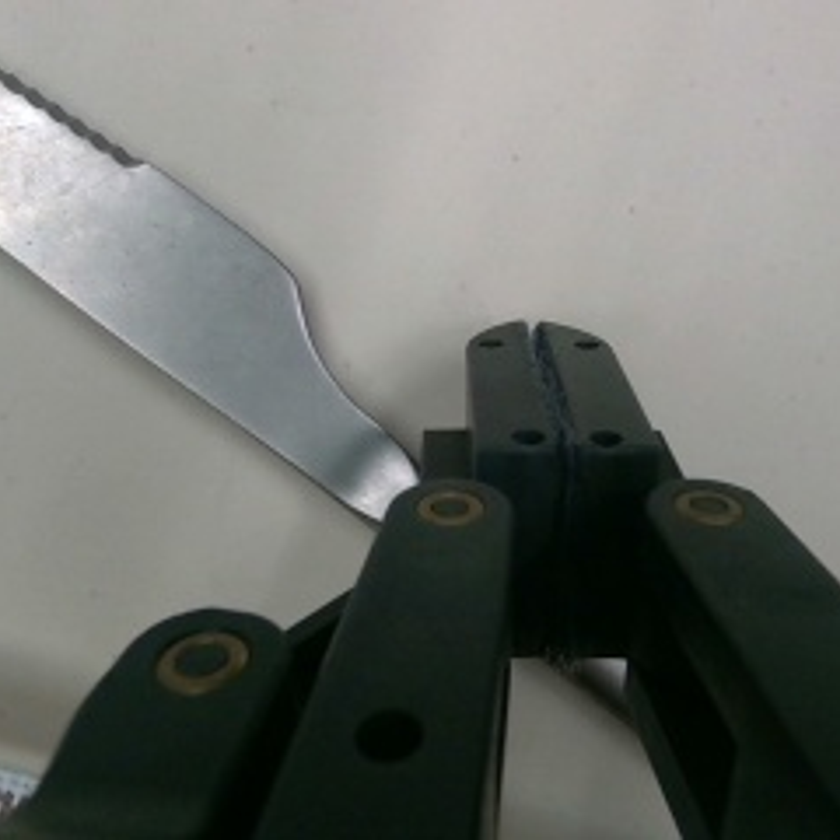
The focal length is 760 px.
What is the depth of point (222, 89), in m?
0.104
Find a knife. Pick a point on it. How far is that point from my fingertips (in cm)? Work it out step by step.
Where the fingertips would meet: pixel (513, 387), depth ~ 10.8 cm
Knife: pixel (113, 246), depth ~ 10.2 cm
Ahead = object depth - fingertip depth = 10.2 - 10.8 = -0.6 cm
Right of the fingertips ~ -5.4 cm
Down from the fingertips ~ -1.9 cm
Distance = sqrt(ahead**2 + right**2 + down**2) = sqrt((-0.6)**2 + (-5.4)**2 + (-1.9)**2) = 5.8 cm
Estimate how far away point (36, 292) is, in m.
0.100
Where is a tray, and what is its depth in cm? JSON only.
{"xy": [824, 229], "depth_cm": 12.0}
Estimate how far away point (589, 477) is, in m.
0.078
